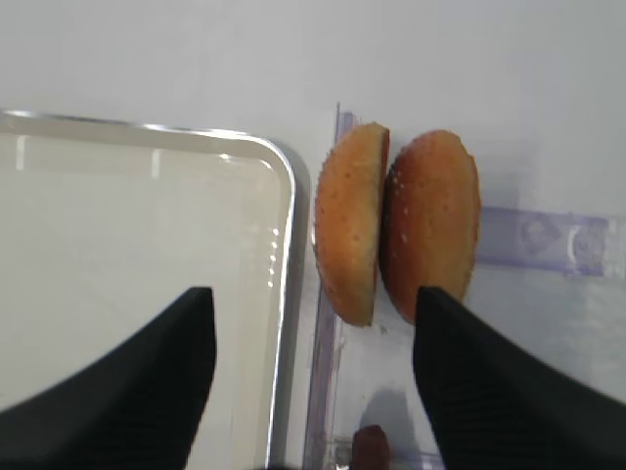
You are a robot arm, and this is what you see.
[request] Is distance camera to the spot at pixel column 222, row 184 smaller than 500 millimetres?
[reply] Yes
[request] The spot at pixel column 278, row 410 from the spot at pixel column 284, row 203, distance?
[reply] 126 millimetres
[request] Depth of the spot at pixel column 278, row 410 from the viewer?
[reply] 290 millimetres
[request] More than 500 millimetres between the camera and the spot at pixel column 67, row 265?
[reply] No
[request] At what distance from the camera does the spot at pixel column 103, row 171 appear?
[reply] 295 millimetres
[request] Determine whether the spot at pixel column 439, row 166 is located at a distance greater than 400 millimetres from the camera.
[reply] No
